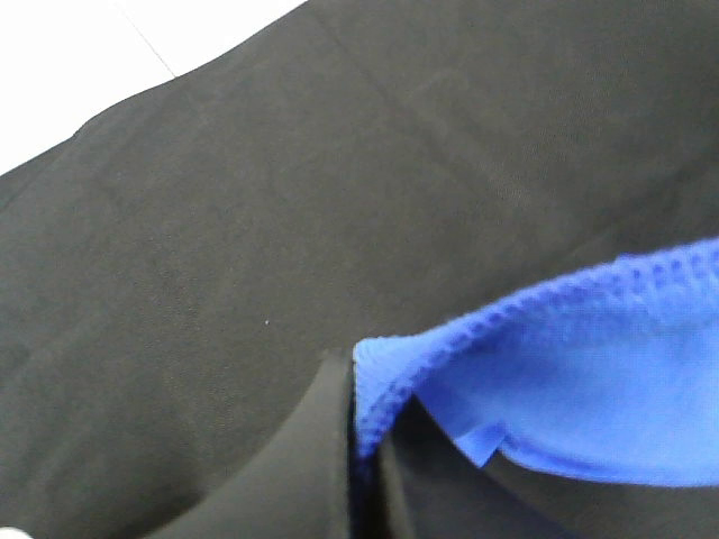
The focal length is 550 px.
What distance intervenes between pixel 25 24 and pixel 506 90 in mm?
698

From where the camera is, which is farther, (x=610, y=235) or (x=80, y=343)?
(x=80, y=343)

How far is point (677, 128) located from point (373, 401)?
0.590m

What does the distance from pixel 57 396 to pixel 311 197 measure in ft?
1.246

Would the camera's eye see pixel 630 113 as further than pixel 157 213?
No

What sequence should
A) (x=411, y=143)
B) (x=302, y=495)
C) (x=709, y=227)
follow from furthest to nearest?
(x=411, y=143) > (x=709, y=227) > (x=302, y=495)

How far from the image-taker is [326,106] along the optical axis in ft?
2.414

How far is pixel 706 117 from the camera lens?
562 millimetres

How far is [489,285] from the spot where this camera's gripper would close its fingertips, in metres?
0.450

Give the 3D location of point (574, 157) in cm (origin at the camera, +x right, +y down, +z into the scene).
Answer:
(22.8, -9.2, 58.6)

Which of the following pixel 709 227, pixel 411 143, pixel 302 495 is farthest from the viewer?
pixel 411 143

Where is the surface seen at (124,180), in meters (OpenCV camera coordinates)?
(-0.334, -0.093, 0.800)

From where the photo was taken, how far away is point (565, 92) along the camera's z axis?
0.626 metres

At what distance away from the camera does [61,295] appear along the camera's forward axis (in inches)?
28.98

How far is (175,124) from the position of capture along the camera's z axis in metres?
0.816

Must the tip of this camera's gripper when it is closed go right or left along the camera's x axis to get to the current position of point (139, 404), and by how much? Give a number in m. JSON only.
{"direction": "left", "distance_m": 0.240}

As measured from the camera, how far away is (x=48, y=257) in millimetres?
780

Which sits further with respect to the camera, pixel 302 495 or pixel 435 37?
pixel 435 37

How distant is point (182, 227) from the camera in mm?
721

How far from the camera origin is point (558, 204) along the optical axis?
1.865 feet

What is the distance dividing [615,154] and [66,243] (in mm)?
708

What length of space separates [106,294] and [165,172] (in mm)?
187

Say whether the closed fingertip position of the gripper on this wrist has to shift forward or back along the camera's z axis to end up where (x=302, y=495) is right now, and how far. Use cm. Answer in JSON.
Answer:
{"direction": "back", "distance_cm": 5.4}

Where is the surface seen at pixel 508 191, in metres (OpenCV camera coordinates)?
(0.161, -0.057, 0.592)

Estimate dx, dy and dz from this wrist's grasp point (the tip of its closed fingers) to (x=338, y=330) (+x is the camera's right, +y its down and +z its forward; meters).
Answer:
(-0.019, 0.058, 0.459)

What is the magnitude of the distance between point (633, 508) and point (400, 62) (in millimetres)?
555

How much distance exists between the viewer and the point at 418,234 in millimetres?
603
